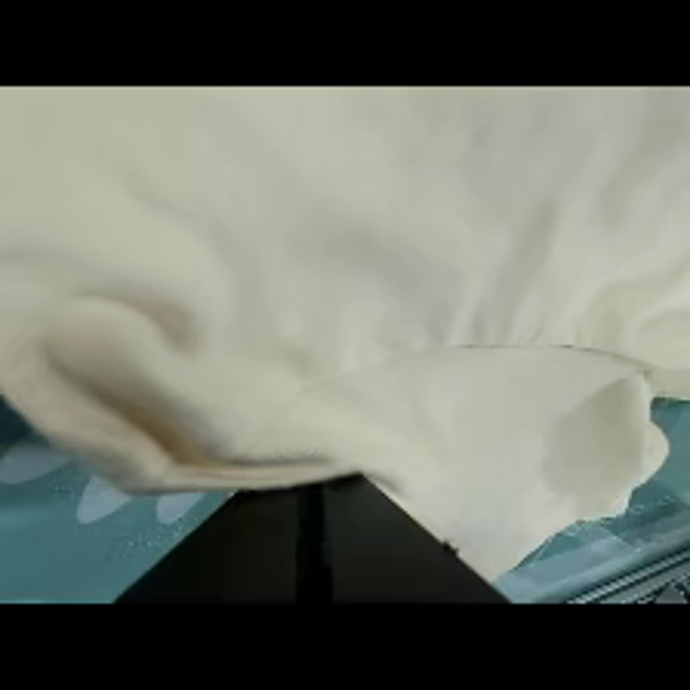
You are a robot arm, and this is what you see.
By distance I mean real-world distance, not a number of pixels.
The distance separating the point at (20,528) and the point at (124,571) is roughly 0.034 meters.
Measured from the camera, the point at (66,577) is 0.163 meters away.
The picture puts the point at (636,571) at a depth of 0.487 meters.
Measured point to point, the point at (75,574) and the point at (657,583) are 0.475 meters apart.
Relative to the camera, the point at (20,528) sits at a depth of 0.146 meters.
The point at (75,574) sits 0.164 meters from the camera.
